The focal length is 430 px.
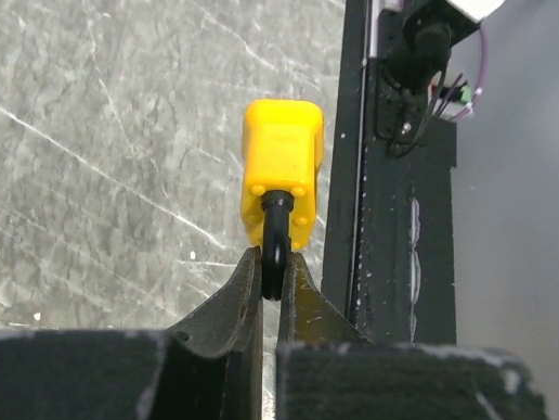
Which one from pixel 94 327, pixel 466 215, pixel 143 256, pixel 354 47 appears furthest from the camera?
pixel 354 47

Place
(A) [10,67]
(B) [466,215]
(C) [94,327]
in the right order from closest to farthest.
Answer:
(C) [94,327]
(A) [10,67]
(B) [466,215]

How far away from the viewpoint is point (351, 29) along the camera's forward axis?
560 mm

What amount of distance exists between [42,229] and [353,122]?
356 mm

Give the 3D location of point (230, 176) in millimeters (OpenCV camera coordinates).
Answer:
(-52, -36, 455)

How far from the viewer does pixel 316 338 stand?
77 mm

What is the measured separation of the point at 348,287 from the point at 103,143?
11.55 inches

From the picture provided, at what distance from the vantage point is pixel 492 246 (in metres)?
0.498

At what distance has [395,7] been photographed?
0.586 meters

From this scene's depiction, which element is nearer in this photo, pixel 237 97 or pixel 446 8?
pixel 446 8

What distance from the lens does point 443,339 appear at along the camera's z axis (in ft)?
1.468

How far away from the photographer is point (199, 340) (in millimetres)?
75

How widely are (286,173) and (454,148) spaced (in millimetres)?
460

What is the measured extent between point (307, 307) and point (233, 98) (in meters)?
0.423

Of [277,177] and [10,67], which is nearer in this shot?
[277,177]

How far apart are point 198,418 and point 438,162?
0.515 m

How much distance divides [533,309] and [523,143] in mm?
223

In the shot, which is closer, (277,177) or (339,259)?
(277,177)

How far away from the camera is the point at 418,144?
514 mm

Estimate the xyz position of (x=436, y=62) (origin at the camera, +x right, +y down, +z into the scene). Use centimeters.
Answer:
(17.3, -16.3, 45.9)

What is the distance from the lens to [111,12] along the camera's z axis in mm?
484

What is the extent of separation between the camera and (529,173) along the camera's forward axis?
1.791ft

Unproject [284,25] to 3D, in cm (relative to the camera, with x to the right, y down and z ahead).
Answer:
(0.6, -23.2, 53.4)
